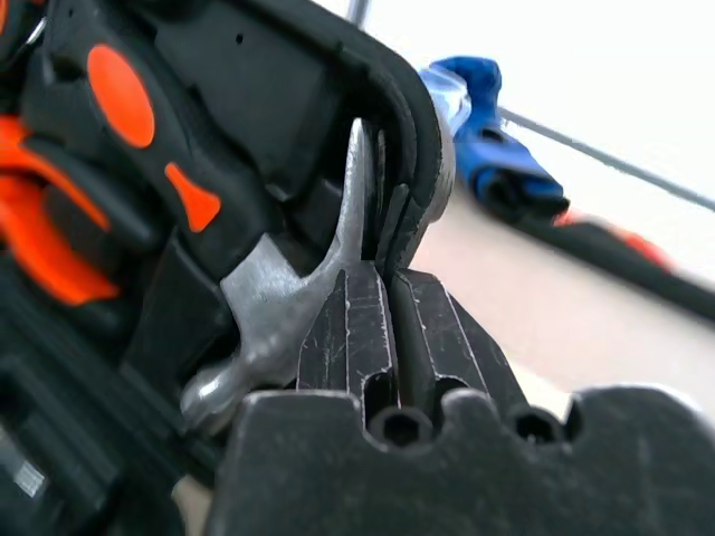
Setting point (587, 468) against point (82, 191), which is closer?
point (587, 468)

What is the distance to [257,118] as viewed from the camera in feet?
0.434

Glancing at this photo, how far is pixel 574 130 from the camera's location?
0.680m

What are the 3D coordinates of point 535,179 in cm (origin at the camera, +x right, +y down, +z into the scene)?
(17.7, -8.4, 42.6)

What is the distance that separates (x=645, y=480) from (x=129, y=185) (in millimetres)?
165

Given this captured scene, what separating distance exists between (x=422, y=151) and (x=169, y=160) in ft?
0.255

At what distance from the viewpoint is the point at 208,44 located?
0.138 m

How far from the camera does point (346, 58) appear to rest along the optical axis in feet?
0.372

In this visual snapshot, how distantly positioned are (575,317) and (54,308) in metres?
0.324

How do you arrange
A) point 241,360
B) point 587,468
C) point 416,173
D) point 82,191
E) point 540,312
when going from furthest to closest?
point 540,312, point 82,191, point 241,360, point 416,173, point 587,468

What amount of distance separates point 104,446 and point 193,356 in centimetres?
4.7

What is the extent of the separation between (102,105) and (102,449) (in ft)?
0.385

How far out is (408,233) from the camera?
110 millimetres

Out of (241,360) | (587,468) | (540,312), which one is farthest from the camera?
(540,312)

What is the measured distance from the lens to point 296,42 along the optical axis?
123 millimetres

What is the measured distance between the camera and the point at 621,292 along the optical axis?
1.267ft

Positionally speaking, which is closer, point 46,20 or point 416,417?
point 416,417

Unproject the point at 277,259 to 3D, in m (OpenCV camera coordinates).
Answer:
(-0.021, -0.002, 0.124)

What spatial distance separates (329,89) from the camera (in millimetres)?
121

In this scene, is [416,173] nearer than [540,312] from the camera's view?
Yes

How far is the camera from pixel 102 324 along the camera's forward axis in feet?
0.552

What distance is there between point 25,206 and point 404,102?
16.6 centimetres

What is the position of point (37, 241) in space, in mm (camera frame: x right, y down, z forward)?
(-128, -10, 177)
